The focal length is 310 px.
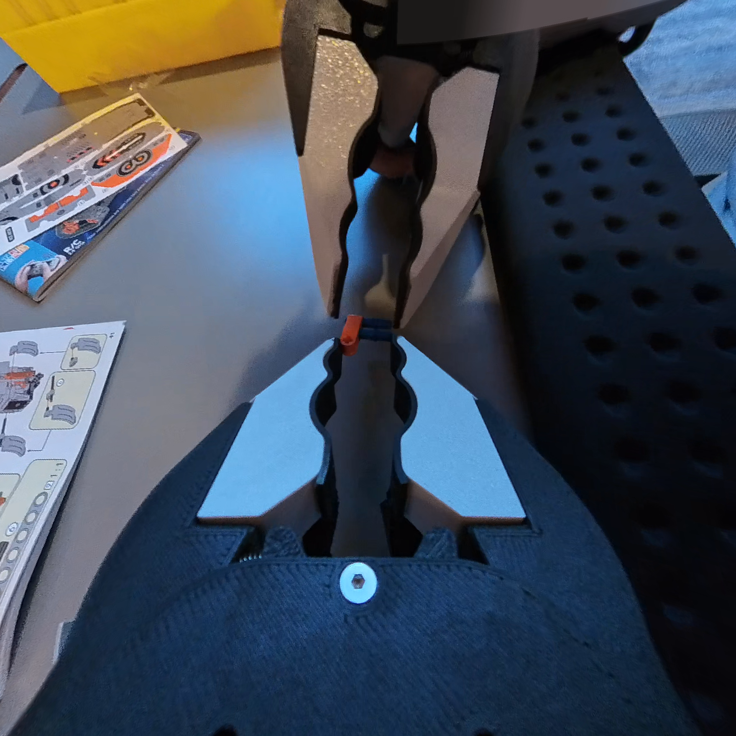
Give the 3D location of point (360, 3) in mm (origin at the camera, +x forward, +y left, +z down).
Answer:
(110, 3, -130)

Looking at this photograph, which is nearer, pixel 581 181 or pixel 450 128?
pixel 450 128

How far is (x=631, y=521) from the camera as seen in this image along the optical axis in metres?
0.11

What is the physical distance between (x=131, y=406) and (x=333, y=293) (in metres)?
0.14

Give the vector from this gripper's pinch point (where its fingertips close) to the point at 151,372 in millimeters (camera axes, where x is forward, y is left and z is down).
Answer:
(34, 131, 17)

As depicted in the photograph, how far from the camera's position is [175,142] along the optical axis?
26.7 cm

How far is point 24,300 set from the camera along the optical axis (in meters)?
0.23

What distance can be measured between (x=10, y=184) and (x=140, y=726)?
0.44m

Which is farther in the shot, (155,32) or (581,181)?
(155,32)

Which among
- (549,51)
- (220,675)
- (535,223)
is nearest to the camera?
(220,675)

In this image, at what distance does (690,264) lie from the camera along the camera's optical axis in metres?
0.14

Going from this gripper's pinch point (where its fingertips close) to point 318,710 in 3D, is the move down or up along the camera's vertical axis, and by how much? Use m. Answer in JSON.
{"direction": "down", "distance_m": 0.057}

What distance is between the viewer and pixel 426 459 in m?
0.08

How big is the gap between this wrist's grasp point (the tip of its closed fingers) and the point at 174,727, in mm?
131

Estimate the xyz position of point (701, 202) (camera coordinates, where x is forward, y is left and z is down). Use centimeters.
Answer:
(14.8, -16.0, -7.9)

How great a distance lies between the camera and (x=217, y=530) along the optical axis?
6.2cm

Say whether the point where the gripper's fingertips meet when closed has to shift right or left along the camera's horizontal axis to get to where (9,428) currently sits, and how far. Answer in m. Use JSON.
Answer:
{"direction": "left", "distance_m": 0.213}

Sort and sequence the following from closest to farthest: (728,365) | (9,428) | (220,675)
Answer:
(220,675) < (728,365) < (9,428)

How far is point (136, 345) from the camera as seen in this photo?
19.6cm

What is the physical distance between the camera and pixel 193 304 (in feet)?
0.66

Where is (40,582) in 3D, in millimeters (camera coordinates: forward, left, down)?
(150, 160, 105)

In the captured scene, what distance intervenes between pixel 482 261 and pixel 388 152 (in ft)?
0.26

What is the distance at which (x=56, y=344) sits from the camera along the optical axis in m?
0.20

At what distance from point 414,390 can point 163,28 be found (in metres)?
0.43

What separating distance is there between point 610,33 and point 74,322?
0.41m

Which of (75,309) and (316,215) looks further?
(75,309)

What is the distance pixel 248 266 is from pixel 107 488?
0.15m
